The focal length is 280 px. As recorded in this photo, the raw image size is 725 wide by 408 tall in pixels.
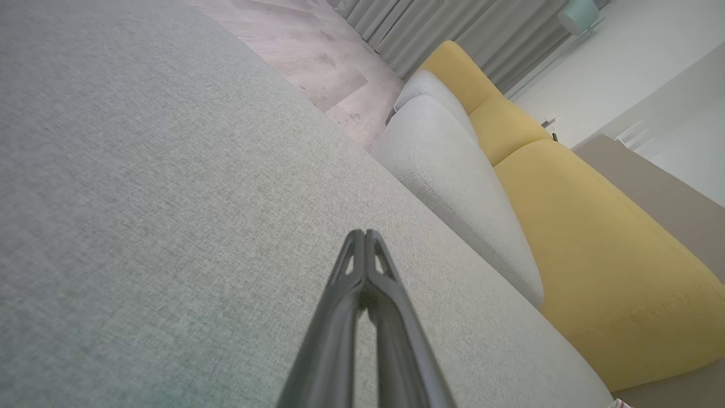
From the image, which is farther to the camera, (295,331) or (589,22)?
(589,22)

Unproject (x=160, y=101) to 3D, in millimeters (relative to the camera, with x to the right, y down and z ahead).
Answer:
(-136, -77, 182)

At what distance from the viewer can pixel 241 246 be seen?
157 mm

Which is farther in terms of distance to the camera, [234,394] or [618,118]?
[618,118]

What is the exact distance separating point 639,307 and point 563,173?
65.7cm

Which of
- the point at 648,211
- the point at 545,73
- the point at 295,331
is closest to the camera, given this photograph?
the point at 295,331

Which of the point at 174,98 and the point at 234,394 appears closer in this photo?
the point at 234,394

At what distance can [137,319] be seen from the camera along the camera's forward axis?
109 mm

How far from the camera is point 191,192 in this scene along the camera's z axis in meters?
0.156

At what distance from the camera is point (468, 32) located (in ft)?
9.690

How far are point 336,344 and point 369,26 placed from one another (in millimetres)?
3712

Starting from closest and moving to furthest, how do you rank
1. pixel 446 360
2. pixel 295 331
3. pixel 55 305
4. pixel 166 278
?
pixel 55 305
pixel 166 278
pixel 295 331
pixel 446 360

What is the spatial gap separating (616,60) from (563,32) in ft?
4.161

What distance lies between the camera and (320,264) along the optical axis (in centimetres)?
18.6

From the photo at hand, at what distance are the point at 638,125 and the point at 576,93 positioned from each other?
713mm

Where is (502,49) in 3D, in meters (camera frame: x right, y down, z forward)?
(1.537, -1.832, 2.976)

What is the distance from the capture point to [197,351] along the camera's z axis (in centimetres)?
11.6

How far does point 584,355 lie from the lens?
684mm

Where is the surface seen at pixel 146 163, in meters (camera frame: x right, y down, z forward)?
(-0.118, -0.029, 0.149)

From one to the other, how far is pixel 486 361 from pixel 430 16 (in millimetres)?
3584

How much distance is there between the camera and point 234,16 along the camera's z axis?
3.968 ft

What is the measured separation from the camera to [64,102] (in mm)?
139

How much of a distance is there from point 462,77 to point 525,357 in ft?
9.005
